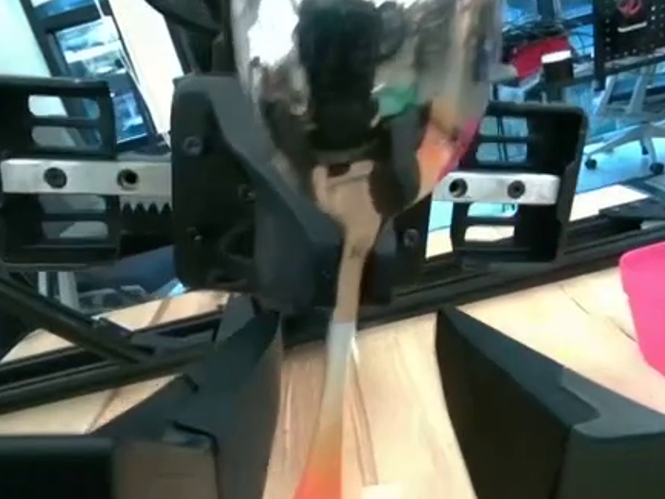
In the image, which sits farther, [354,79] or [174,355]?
[174,355]

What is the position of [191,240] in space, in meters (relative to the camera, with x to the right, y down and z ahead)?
(-0.040, -0.003, 0.139)

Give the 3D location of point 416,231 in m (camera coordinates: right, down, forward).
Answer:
(0.025, -0.006, 0.150)

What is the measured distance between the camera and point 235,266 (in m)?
0.14

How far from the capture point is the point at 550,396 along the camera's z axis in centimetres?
6.7

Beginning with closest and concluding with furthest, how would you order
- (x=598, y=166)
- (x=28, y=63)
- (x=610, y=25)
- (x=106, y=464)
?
1. (x=106, y=464)
2. (x=610, y=25)
3. (x=28, y=63)
4. (x=598, y=166)

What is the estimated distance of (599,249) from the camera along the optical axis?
44.7cm

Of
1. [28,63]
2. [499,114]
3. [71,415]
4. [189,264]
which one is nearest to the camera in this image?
[189,264]

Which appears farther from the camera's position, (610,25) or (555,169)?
(610,25)

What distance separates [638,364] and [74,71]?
3498 mm

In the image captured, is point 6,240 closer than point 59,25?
Yes

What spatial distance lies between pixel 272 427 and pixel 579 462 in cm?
5.3

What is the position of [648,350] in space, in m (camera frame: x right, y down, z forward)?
(0.199, 0.064, 0.320)

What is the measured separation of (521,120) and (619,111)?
3324 millimetres

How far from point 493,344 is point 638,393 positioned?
0.28 metres

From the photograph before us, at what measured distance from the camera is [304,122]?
0.305 feet

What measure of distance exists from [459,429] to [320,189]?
2.02 inches

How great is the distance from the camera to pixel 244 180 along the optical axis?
136 millimetres

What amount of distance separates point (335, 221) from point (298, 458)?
26.6cm

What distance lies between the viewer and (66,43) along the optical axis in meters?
2.99

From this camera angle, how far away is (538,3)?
299.7 cm

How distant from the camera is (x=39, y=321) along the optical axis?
426 mm

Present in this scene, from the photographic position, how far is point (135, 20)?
2687 millimetres
